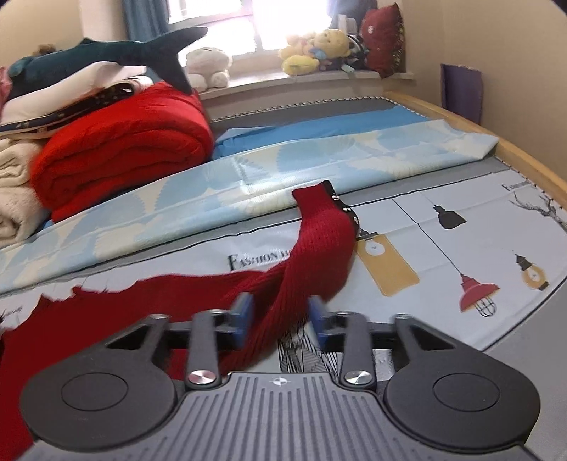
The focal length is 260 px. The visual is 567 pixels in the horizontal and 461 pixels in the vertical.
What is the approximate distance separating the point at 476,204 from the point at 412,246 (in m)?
0.204

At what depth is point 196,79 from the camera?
36.71 inches

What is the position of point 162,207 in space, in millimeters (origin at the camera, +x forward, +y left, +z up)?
(534, 260, 68)

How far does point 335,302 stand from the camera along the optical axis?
0.308 m

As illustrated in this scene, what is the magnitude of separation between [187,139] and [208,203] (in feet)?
0.686

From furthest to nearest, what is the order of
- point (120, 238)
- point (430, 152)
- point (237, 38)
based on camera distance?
point (237, 38) > point (430, 152) > point (120, 238)

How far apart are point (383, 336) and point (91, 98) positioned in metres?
0.836

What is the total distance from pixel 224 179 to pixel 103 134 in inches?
13.05

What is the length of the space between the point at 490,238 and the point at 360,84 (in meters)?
0.979

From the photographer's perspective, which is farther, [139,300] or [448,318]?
[139,300]

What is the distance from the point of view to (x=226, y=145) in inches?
28.24

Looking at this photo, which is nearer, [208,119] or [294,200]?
[294,200]

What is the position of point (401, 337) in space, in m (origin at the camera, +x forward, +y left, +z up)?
(0.076, -0.039, -0.032)

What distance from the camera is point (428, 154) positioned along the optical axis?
21.71 inches

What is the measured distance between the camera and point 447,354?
0.198 feet

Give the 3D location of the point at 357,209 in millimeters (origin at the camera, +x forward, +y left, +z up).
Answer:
(441, -129, 50)

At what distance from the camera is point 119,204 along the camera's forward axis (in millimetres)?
571

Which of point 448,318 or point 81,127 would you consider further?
point 81,127

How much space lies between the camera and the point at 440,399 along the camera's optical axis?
0.044 meters

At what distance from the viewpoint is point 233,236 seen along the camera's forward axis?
16.86 inches

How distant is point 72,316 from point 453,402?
47.0 cm

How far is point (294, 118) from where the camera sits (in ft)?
2.929

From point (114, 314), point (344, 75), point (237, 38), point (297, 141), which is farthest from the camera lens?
point (237, 38)
